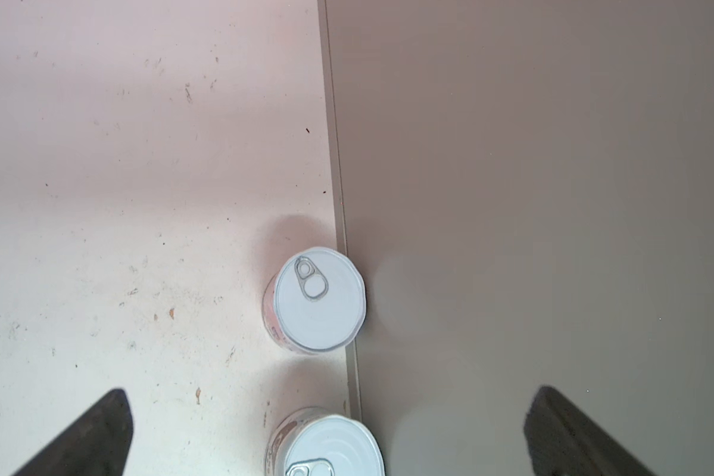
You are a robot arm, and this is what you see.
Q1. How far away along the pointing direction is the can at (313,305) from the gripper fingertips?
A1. 6.9 inches

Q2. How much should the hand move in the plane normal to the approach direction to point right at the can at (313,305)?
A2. left 0.3 inches, down 4.9 inches

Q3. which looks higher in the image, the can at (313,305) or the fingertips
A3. the can at (313,305)

